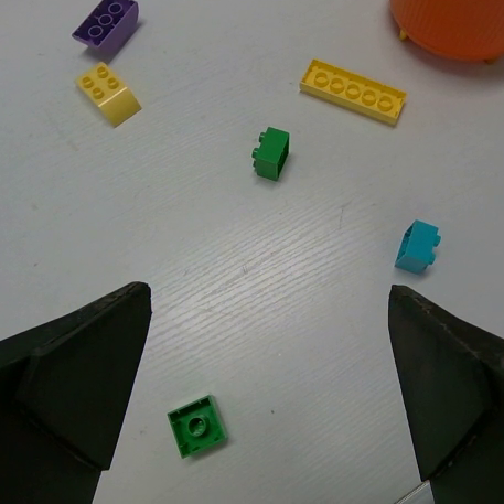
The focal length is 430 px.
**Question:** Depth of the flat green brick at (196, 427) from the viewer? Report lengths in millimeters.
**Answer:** approximately 306 millimeters

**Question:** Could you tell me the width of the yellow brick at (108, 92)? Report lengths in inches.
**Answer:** approximately 1.2 inches

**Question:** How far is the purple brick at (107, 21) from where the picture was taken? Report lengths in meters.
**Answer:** approximately 0.416 meters

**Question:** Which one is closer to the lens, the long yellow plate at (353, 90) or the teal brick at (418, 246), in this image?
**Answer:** the teal brick

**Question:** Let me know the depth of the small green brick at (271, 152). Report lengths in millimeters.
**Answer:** approximately 356 millimeters

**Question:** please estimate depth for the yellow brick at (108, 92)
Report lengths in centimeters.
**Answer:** approximately 38.7 centimeters

